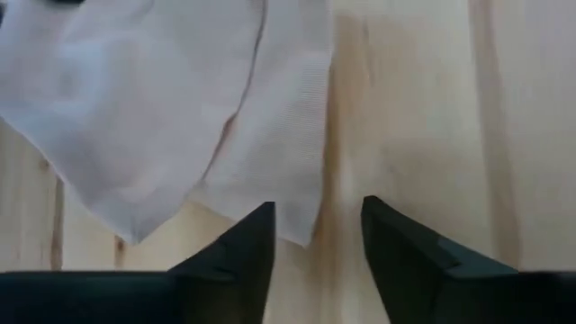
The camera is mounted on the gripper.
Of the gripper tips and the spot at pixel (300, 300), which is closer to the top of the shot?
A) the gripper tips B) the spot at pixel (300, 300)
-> A)
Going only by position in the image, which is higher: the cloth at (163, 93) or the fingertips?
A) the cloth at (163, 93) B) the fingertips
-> A)
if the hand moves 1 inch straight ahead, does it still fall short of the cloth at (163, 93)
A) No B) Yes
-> B)
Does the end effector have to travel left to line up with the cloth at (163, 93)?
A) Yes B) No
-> A)
